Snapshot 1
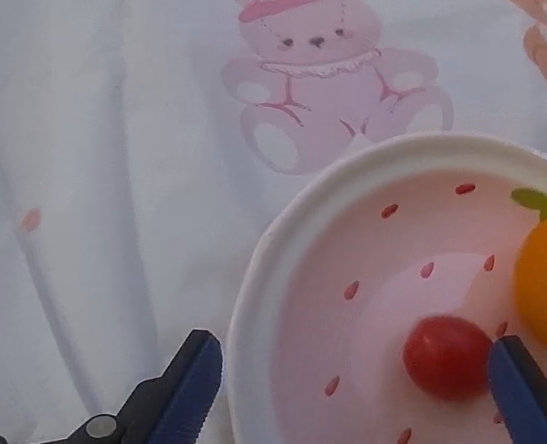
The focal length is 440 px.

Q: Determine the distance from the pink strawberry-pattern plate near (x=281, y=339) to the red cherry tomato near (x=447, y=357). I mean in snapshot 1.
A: 6 centimeters
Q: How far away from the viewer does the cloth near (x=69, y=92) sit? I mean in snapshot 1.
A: 19 centimeters
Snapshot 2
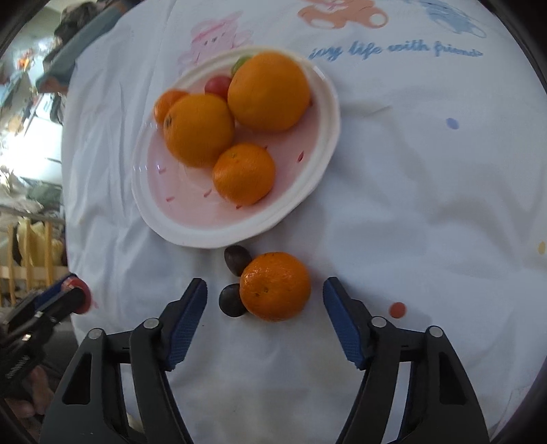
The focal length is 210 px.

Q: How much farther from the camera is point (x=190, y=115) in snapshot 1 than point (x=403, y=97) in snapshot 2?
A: 8 centimeters
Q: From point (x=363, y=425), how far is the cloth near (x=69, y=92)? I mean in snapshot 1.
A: 20 centimeters
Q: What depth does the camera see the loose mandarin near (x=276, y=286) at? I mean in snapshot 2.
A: 11 centimeters
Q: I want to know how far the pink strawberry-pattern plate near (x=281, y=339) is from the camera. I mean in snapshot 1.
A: 15 centimeters
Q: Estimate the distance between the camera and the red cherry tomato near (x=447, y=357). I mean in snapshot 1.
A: 14 centimeters
